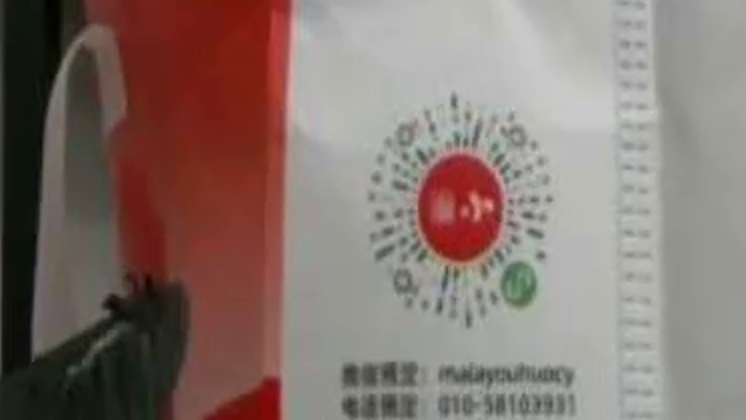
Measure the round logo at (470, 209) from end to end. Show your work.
Physical size ≈ 2.2 cm
Endpoints: (417, 209), (505, 209)
Size in pixels = 505 - 417 = 88 px
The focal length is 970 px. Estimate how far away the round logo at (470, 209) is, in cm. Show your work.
Distance from the camera = focal length * physical size / size in pixels = 970 * 2.2 / 88 = 24.2 cm
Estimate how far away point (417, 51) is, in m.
0.255
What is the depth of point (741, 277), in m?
0.244
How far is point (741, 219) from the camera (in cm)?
24.6
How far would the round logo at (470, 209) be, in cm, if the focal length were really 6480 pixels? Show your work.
Distance from the camera = focal length * physical size / size in pixels = 6480 * 2.2 / 88 = 162.0 cm
